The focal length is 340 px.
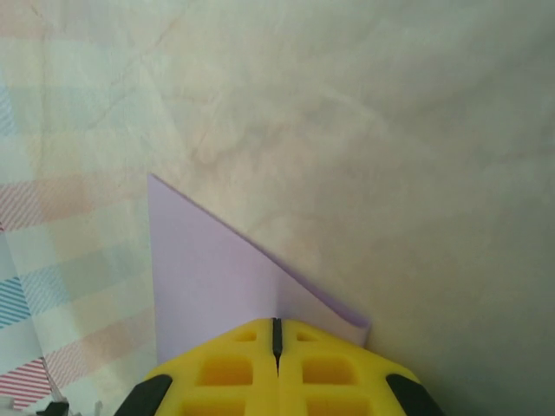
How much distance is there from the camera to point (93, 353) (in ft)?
0.951

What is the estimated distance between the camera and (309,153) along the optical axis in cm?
7.1

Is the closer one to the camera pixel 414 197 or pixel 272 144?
pixel 414 197

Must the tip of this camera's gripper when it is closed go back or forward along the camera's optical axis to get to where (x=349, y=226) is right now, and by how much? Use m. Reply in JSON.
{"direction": "back", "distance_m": 0.024}

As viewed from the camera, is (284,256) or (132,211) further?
(132,211)

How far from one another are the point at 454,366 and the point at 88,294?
0.251 metres

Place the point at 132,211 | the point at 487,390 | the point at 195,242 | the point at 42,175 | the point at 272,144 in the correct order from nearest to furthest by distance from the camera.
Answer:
1. the point at 487,390
2. the point at 272,144
3. the point at 195,242
4. the point at 132,211
5. the point at 42,175

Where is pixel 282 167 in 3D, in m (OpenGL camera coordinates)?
(0.002, 0.009, -0.078)

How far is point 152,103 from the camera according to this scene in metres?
0.112

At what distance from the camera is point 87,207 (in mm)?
193

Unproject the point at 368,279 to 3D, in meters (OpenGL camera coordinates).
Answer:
(0.019, -0.014, -0.068)

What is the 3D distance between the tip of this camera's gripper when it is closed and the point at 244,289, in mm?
17

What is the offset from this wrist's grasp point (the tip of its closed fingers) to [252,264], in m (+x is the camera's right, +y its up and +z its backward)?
(-0.007, 0.020, -0.002)

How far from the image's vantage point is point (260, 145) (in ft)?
0.265

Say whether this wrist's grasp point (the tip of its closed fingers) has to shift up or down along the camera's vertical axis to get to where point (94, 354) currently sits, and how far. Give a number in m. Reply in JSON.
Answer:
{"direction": "down", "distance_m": 0.090}

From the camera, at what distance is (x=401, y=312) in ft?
0.213

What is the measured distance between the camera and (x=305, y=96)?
0.224 ft

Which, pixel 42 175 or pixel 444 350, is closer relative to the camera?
pixel 444 350

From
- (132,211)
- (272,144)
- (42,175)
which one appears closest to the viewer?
(272,144)

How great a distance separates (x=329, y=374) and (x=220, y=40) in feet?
0.263

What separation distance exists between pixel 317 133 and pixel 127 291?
15.3 centimetres

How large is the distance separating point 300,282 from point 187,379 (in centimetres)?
3.3

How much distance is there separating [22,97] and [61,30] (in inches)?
4.72

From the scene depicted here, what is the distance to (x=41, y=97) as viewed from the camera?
0.206 meters

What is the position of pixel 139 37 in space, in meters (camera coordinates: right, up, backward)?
(-0.043, 0.055, -0.108)

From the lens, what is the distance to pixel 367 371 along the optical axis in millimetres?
64

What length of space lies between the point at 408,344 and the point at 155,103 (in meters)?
0.099
